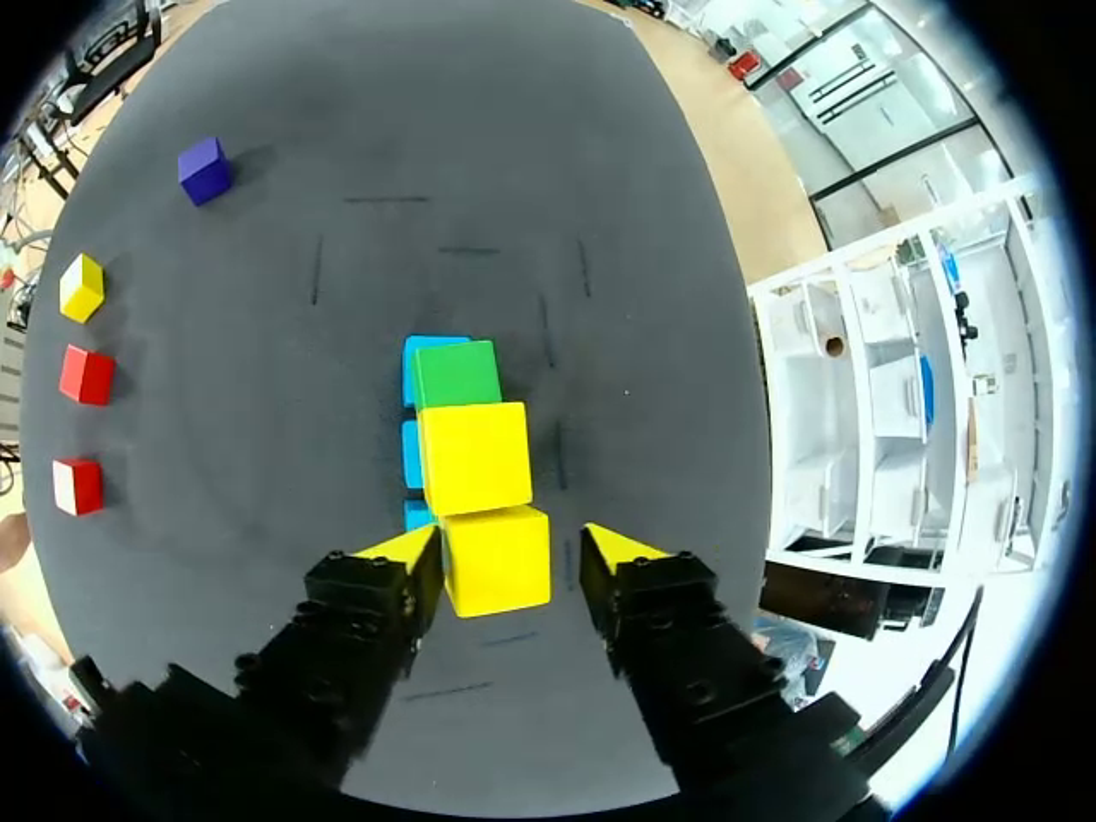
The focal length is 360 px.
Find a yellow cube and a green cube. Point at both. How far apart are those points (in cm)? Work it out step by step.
Yellow cube: pixel (497, 548), depth ~ 9.8 cm
Green cube: pixel (454, 375), depth ~ 12.9 cm
Offset in the image plane ~ 5.4 cm
Depth offset = 12.9 - 9.8 = 3.1 cm
Straight-line distance = sqrt(offset in the image plane**2 + depth offset**2) = sqrt(5.4**2 + 3.1**2) = 6.2 cm
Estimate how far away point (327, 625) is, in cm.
5.5
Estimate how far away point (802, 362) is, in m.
1.205
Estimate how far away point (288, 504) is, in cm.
15.0
